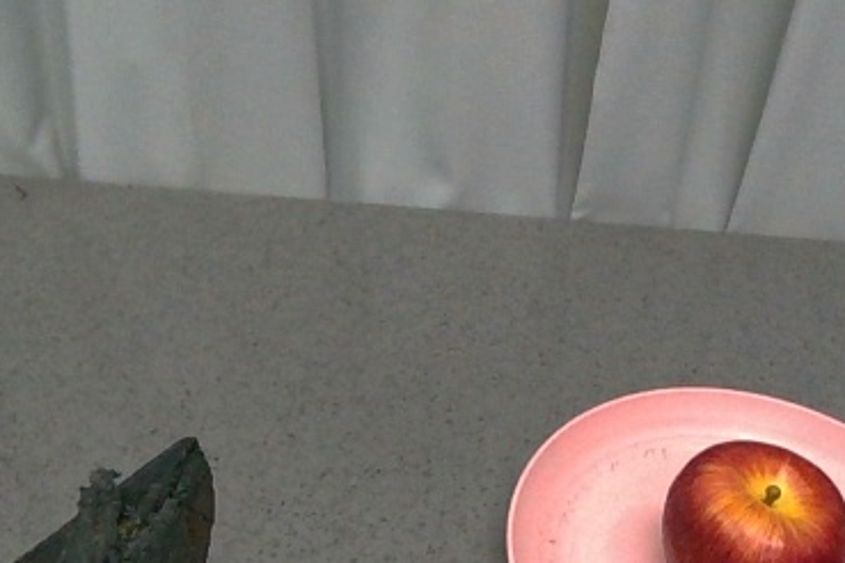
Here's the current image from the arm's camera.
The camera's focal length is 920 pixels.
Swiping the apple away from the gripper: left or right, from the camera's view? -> right
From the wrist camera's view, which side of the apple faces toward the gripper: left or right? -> left
